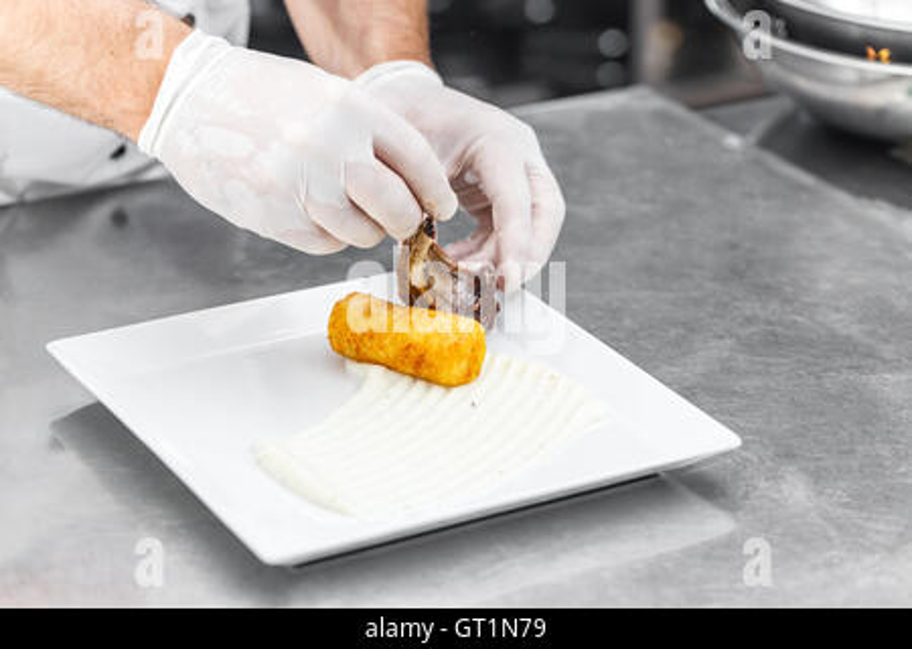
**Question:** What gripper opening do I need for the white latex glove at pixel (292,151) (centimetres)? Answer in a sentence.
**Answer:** Measured across, the white latex glove at pixel (292,151) comes to 9.4 cm.

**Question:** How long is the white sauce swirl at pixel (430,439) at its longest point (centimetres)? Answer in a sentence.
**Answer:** The span of the white sauce swirl at pixel (430,439) along its longest direction is 17.2 cm.

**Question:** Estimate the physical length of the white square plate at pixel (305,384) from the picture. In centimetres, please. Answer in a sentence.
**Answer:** The estimate for the length of the white square plate at pixel (305,384) is 37.3 cm.

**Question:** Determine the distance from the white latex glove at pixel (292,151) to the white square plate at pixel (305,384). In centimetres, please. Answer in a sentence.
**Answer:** Measured in 3D, the distance from the white latex glove at pixel (292,151) to the white square plate at pixel (305,384) is 12.9 cm.

